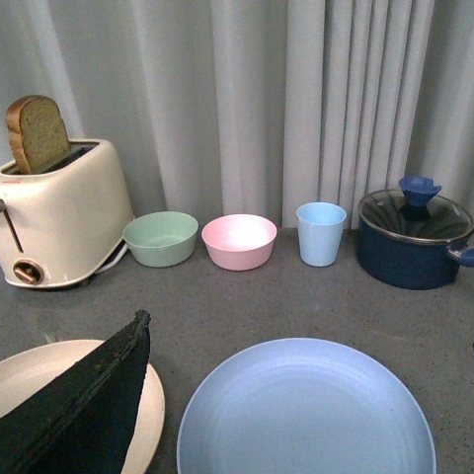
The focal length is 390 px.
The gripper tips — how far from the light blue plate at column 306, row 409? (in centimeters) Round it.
32
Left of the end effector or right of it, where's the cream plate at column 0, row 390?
left
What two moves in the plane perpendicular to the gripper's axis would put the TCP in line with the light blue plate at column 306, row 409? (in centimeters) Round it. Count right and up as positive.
[2, -27]
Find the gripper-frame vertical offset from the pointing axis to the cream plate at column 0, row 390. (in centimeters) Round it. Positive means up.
-26
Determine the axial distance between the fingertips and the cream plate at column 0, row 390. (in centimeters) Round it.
19
